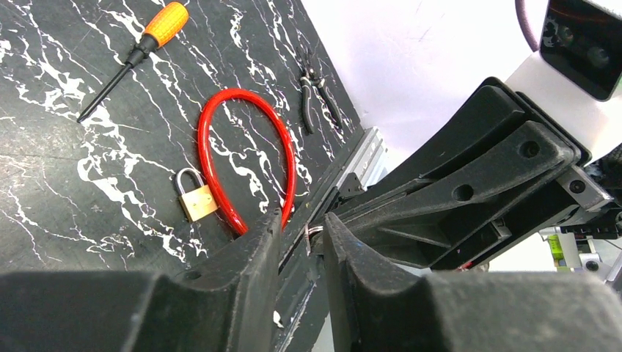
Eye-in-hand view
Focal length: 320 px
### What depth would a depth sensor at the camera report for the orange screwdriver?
34.8 centimetres

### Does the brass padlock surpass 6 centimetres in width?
no

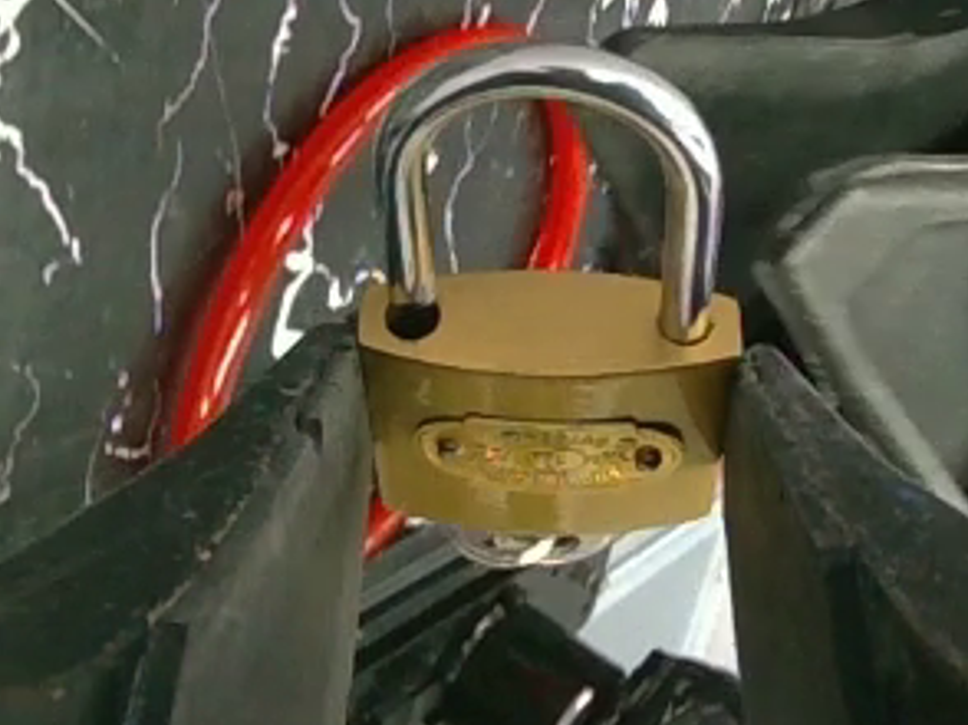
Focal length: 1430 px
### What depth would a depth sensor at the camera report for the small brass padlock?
13.0 centimetres

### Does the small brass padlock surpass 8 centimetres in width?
no

